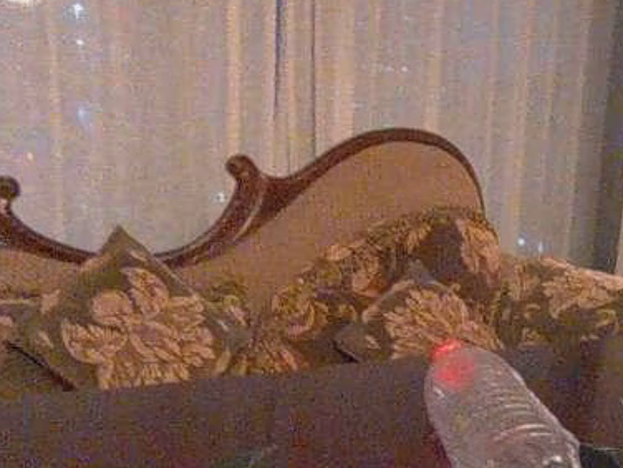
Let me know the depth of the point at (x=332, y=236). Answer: 73.0 inches
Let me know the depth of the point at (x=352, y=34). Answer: 102.7 inches
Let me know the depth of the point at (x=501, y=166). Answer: 115.8 inches
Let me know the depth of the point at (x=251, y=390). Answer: 20.4 inches
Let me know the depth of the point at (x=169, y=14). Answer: 92.1 inches
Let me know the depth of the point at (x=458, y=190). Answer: 81.0 inches
